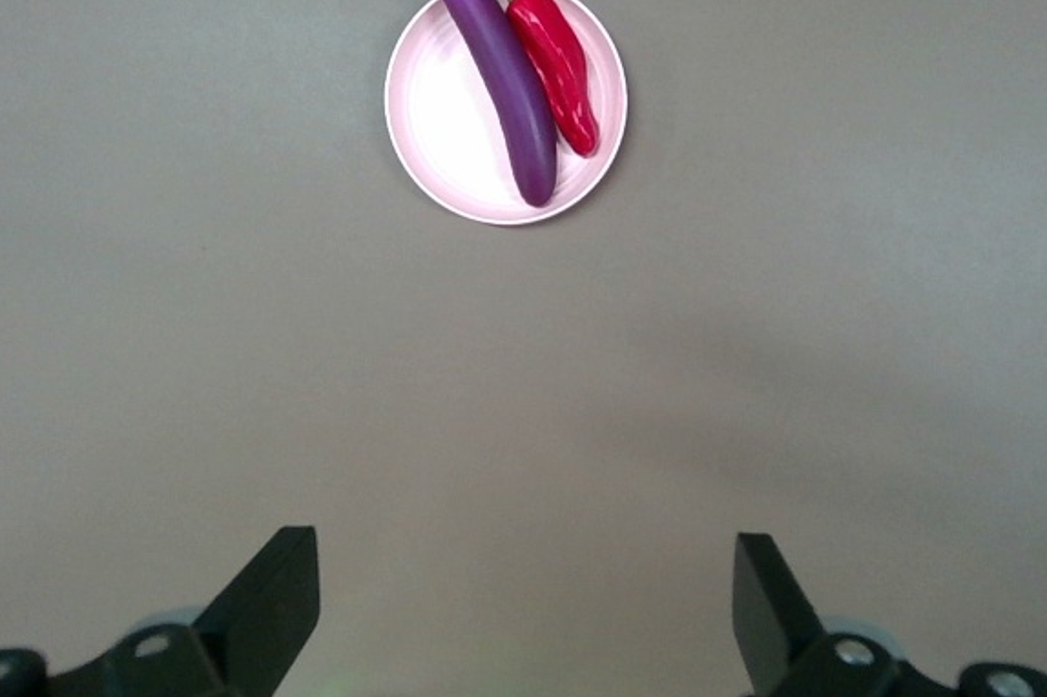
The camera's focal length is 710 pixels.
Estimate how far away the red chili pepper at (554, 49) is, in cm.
55.7
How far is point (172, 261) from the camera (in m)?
0.625
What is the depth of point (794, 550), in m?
0.669
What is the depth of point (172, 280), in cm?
62.7
